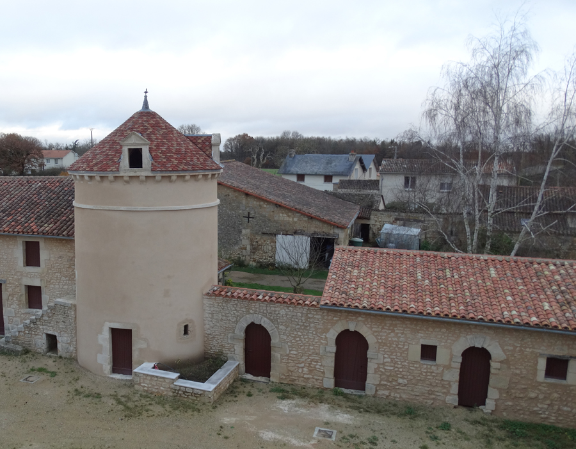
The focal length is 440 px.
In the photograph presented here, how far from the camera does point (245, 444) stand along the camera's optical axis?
10062mm

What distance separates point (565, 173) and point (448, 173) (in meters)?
5.00

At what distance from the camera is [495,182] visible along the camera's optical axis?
18281mm

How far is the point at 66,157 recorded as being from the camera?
245 feet

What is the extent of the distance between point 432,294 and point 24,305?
1430 cm

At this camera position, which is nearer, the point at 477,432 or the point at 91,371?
the point at 477,432

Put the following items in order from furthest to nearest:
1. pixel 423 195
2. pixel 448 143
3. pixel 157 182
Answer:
pixel 423 195, pixel 448 143, pixel 157 182

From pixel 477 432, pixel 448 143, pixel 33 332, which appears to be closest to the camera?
pixel 477 432

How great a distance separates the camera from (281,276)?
2372 centimetres

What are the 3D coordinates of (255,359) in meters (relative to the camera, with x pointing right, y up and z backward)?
(-0.98, -4.08, -13.28)

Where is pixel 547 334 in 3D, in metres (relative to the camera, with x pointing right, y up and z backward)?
(6.31, -2.66, -10.62)

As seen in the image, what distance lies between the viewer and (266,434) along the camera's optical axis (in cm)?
1045

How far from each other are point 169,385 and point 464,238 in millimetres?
18898

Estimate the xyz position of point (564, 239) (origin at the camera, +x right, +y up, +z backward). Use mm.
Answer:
(15094, -840, -23891)

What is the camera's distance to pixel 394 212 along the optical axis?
31344 millimetres

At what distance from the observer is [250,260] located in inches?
998

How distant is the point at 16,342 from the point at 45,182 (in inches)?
250

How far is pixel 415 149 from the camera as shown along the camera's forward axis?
1013 inches

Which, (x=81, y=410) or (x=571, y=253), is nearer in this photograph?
(x=81, y=410)

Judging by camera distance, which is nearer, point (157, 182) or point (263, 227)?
point (157, 182)

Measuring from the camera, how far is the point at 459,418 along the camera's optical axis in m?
11.1

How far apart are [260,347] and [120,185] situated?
248 inches

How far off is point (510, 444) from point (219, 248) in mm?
18359
